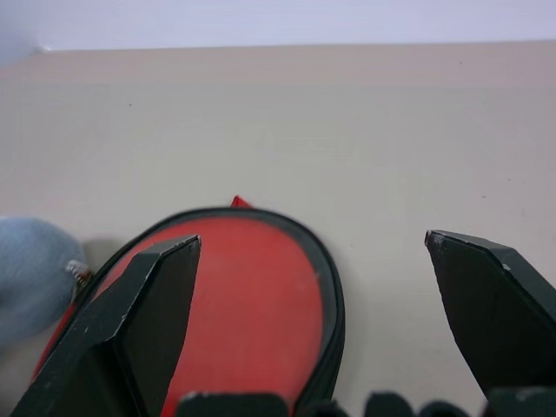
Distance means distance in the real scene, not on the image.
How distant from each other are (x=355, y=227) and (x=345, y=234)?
0.010 metres

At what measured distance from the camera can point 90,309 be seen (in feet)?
0.206

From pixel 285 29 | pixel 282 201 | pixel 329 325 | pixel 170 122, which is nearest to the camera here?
pixel 329 325

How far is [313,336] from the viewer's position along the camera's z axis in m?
0.183

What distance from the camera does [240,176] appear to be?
0.296 meters

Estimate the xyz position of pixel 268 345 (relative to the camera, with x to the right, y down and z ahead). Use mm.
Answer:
(-3, 74, 184)

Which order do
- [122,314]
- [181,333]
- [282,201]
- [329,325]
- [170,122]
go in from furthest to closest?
[170,122] → [282,201] → [329,325] → [181,333] → [122,314]

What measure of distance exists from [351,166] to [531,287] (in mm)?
235

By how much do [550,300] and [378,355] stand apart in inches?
5.02

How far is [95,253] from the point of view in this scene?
0.245 meters

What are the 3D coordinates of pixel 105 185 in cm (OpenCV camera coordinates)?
(-15.3, -2.1, 31.0)

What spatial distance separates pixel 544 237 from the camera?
0.722 feet

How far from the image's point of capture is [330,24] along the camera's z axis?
0.535m

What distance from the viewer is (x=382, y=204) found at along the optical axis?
0.256 m

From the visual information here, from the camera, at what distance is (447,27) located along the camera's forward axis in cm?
49.6

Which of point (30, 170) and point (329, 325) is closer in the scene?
point (329, 325)

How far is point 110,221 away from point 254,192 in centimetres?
11.7

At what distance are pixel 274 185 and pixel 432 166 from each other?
133 mm

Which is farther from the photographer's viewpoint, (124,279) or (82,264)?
(82,264)

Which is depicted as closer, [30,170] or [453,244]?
[453,244]

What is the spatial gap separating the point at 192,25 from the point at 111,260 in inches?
20.20

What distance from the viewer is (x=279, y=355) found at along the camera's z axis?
178 millimetres

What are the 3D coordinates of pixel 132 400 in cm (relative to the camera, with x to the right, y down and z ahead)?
(-2.6, 3.6, 6.3)
